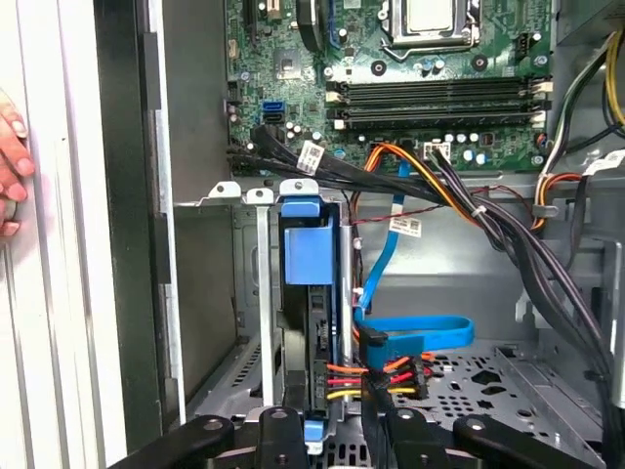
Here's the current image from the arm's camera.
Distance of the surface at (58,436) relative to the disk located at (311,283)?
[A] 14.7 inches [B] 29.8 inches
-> A
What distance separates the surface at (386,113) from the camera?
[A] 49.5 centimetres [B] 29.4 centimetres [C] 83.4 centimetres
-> B
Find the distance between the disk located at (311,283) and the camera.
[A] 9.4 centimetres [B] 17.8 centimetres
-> B
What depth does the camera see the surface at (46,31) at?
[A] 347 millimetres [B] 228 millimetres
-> A
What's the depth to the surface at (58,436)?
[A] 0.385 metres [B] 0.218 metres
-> A
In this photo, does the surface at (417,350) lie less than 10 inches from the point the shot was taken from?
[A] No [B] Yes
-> B
